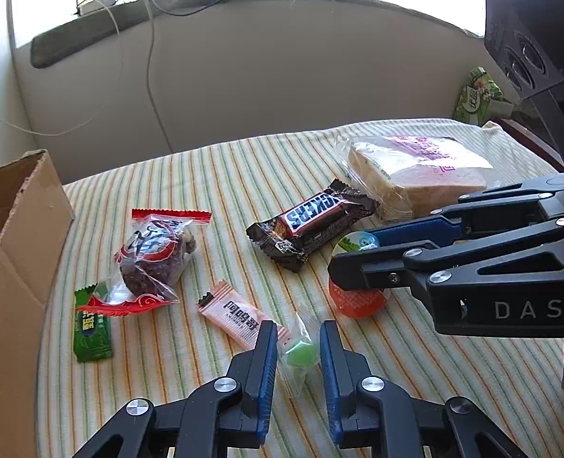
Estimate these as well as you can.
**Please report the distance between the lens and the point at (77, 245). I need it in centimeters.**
17.4 centimeters

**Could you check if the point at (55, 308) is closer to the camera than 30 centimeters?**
yes

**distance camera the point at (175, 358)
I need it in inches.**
4.9 inches

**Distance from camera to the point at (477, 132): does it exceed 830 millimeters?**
no

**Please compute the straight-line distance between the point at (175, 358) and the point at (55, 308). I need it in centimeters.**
9.3 centimeters

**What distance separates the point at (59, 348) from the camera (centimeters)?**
11.8 centimeters

